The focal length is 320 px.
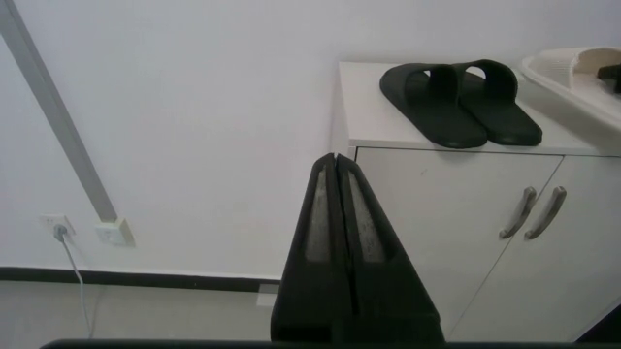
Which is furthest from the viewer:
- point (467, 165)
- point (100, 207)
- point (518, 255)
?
point (100, 207)

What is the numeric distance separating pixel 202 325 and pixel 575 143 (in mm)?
831

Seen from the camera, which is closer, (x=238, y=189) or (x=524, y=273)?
(x=524, y=273)

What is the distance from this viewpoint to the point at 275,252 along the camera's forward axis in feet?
2.526

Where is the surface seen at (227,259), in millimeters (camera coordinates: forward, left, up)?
(787, 200, -209)

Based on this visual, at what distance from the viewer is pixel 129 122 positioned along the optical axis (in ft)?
1.842

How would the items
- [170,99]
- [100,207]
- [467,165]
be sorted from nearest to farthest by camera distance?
[467,165] < [170,99] < [100,207]

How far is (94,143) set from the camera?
59.0 cm

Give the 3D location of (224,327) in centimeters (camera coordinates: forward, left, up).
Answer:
(79.1, 20.9, -38.4)

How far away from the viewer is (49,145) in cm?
59.1

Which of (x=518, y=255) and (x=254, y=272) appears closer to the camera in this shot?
(x=518, y=255)

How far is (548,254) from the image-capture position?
405 mm

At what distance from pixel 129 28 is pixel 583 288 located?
778mm

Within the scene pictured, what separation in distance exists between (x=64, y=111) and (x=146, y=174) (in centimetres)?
17.0

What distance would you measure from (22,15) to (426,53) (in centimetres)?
61.5

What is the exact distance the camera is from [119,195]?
26.13 inches

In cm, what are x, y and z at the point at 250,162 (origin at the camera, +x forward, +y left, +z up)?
(61.0, 10.9, 2.7)

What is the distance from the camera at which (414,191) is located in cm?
33.6

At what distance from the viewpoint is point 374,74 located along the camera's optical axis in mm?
444

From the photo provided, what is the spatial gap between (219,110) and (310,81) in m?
0.164

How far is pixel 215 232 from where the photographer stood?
0.729 m

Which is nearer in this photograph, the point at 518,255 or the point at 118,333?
the point at 518,255

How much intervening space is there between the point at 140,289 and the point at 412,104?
851 millimetres
